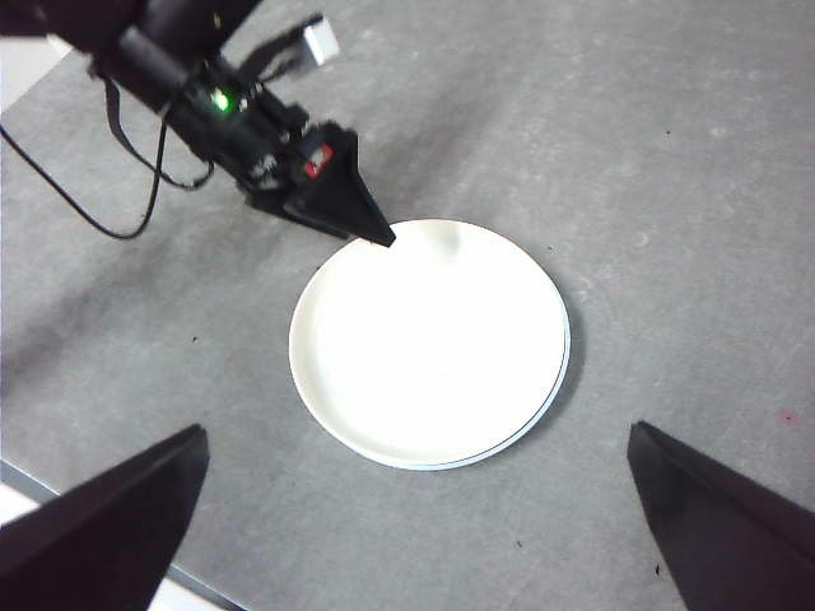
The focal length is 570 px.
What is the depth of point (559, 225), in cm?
49.1
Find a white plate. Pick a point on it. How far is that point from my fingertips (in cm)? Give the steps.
Where the fingertips would meet: pixel (422, 441), depth ≈ 12.3 cm
White plate: pixel (428, 340), depth ≈ 45.2 cm
Ahead = object depth - fingertip depth = 45.2 - 12.3 = 32.9 cm
Right of the fingertips ≈ 0.8 cm
Down from the fingertips ≈ -0.1 cm
Distance = sqrt(ahead^2 + right^2 + down^2) = sqrt(32.9^2 + 0.8^2 + (-0.1)^2) = 32.9 cm
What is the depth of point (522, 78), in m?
0.600
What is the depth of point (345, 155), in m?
0.371
